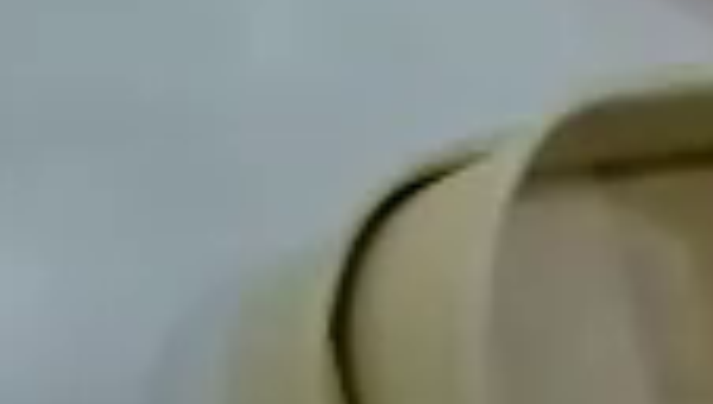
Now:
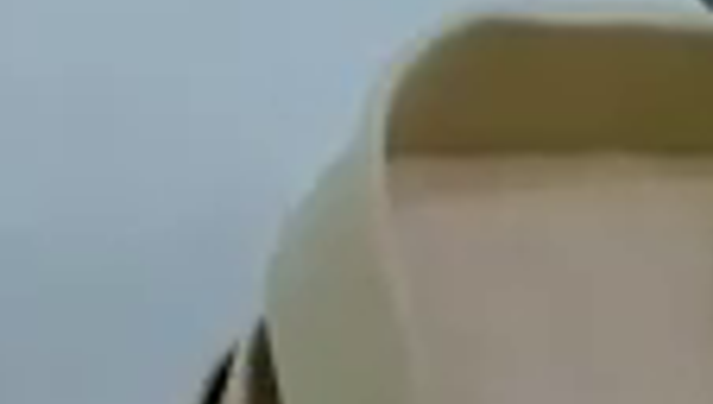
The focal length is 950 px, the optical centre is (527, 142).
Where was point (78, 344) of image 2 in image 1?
[79, 110]
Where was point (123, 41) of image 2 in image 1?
out of view
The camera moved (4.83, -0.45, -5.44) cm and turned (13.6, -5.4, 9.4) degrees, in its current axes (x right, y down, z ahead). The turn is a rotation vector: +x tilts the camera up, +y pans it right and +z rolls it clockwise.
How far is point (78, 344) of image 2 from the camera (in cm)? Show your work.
Match in image 1: (79, 110)
Lens distortion: too large to triangulate
Estimated depth ≈ 22.1 cm
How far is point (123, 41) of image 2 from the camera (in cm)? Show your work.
Match in image 1: out of view, so can't triangulate
Estimated depth ≈ 27.6 cm
